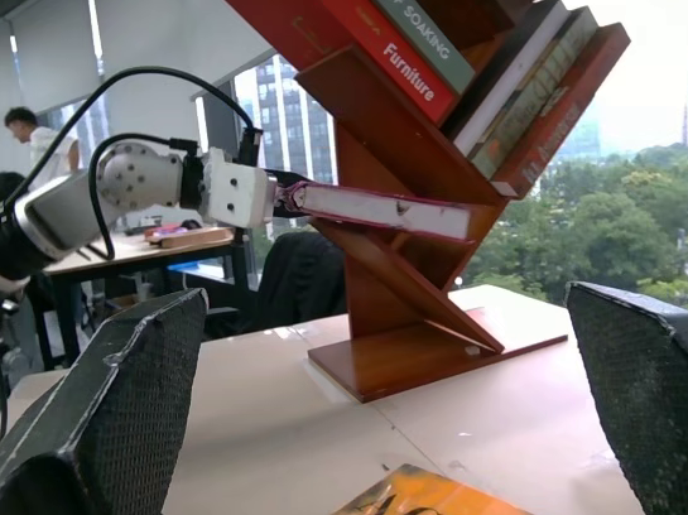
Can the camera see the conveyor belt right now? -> No
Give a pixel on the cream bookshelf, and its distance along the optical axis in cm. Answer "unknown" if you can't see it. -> unknown
What depth does the camera see the spot at 120,489 at? -> The camera depth at the spot at 120,489 is 6.4 cm.
Work out how far the wooden bookshelf seen at 444,311 is from the spot at 366,47. Answer "unknown" if you can't see it. -> Going straight from the wooden bookshelf seen at 444,311 to the spot at 366,47 covers 27.6 cm.
Could you estimate how far the book seen at 375,212 is from the camera? Answer "unknown" if you can't see it. -> From where the picture was taken, the book seen at 375,212 is about 41.6 cm away.
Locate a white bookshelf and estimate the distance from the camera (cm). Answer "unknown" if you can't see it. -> unknown
